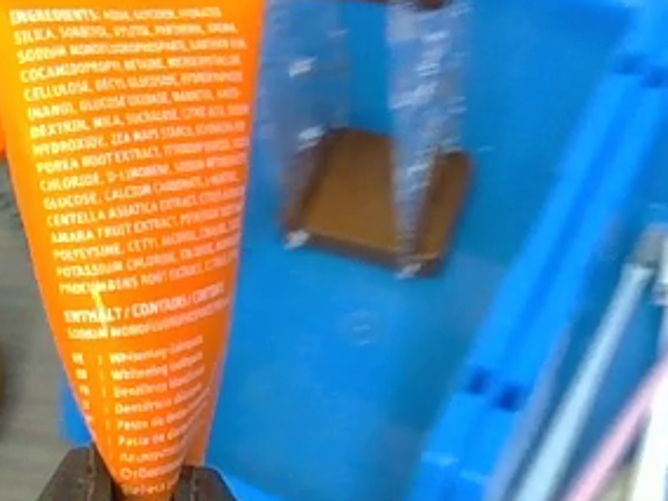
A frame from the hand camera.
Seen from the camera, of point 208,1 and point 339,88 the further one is point 339,88.
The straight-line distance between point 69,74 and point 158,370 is 0.036 metres.
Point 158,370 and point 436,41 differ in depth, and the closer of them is point 158,370.
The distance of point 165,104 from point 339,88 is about 0.356 metres.
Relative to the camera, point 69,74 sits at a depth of 0.115 metres.
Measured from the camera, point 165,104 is 0.121 metres away.
